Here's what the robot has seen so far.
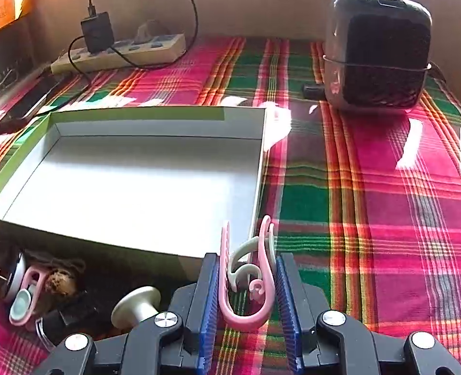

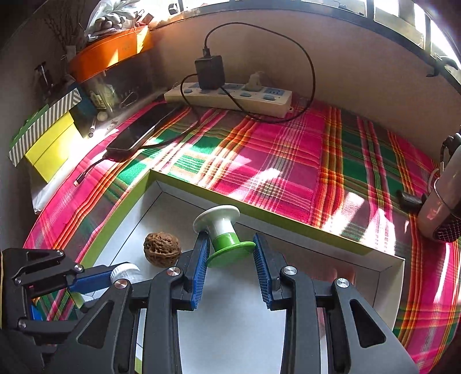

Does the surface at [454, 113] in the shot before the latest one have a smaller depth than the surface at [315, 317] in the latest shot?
no

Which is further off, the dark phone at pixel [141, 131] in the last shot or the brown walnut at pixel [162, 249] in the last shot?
the dark phone

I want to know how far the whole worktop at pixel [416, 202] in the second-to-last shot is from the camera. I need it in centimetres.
20.8cm

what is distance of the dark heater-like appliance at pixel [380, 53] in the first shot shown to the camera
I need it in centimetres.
23.6cm

